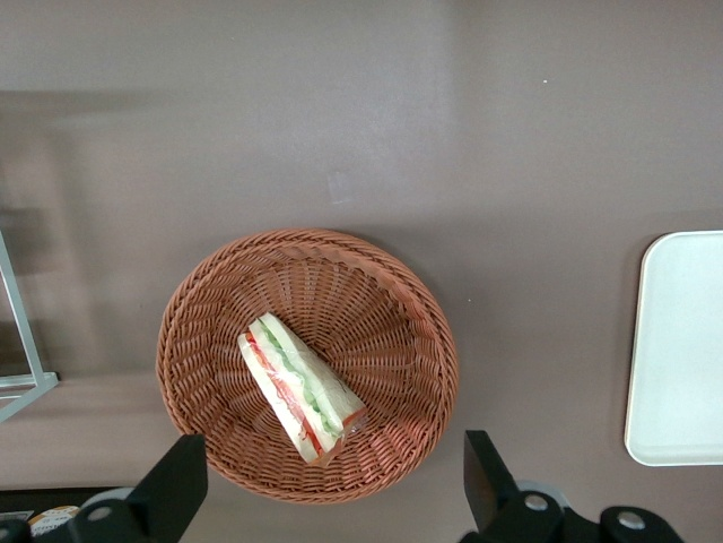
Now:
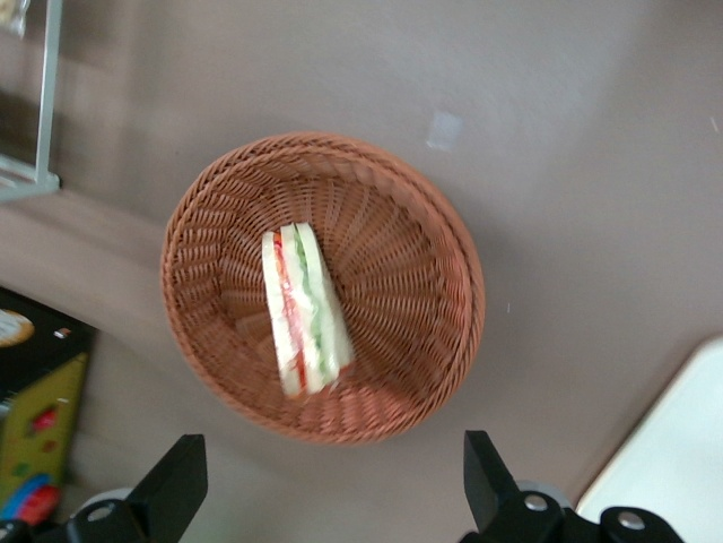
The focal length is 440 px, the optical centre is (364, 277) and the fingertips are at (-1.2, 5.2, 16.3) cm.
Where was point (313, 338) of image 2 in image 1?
[310, 405]
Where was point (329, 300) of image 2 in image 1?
[311, 367]
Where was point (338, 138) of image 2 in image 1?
[257, 235]
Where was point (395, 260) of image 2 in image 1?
[355, 307]
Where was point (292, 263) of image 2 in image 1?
[268, 351]
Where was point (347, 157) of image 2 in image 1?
[271, 247]
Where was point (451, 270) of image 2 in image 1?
[401, 294]
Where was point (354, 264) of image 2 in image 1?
[323, 327]
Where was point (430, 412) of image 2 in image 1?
[446, 419]
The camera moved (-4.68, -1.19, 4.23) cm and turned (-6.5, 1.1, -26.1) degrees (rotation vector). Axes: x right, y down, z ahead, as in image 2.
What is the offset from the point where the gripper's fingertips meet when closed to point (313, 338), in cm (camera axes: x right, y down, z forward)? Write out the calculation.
In image 1: (310, 405)
Lens distortion: small
Corrected for the turn = (310, 405) rotated by (6.5, -1.1, 26.1) degrees = (264, 317)
Parallax in x = 264 - 313 = -49 px
Pixels from centre = 264 - 364 = -100 px
Depth = (focal length * move right - pixels from centre * move ahead) / parallax = (440 * (-4.68) - (-100) * 4.23) / (-49) = (-2059.2 - (-423)) / (-49) = -1636.2 / (-49) = 33.4 cm
Right of the camera = (x - centre x) * depth / focal length = (313 - 364) * 33.4 / 440 = -3.9 cm
Down from the camera = (y - centre y) * depth / focal length = (338 - 277) * 33.4 / 440 = 4.6 cm
From the fingertips = (right, down, depth) - fingertips = (-3.9, 4.6, 33.4) - (-1.2, 5.2, 16.3) = (-2.7, -0.6, 17.1) cm
Would the fingertips close on that exact spot? no
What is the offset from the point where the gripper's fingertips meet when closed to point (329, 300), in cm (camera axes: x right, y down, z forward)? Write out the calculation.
In image 1: (311, 367)
Lens distortion: small
Corrected for the turn = (311, 367) rotated by (6.5, -1.1, 26.1) degrees = (281, 284)
Parallax in x = 281 - 329 = -48 px
Pixels from centre = 281 - 364 = -83 px
Depth = (focal length * move right - pixels from centre * move ahead) / parallax = (440 * (-4.68) - (-83) * 4.23) / (-48) = (-2059.2 - (-351.09)) / (-48) = -1708.11 / (-48) = 35.6 cm
Right of the camera = (x - centre x) * depth / focal length = (329 - 364) * 35.6 / 440 = -2.8 cm
Down from the camera = (y - centre y) * depth / focal length = (300 - 277) * 35.6 / 440 = 1.9 cm
From the fingertips = (right, down, depth) - fingertips = (-2.8, 1.9, 35.6) - (-1.2, 5.2, 16.3) = (-1.6, -3.3, 19.3) cm
Would the fingertips close on that exact spot? no
